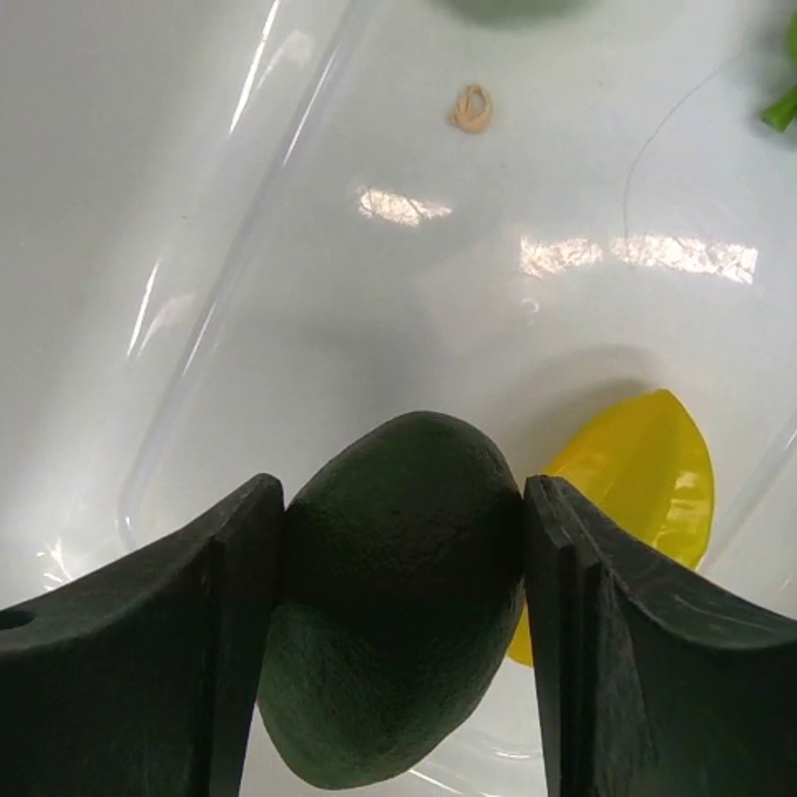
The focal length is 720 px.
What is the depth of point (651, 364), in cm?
24.6
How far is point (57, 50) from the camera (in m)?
0.23
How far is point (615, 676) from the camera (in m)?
0.08
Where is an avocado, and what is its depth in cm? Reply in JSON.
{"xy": [397, 613], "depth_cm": 13.0}
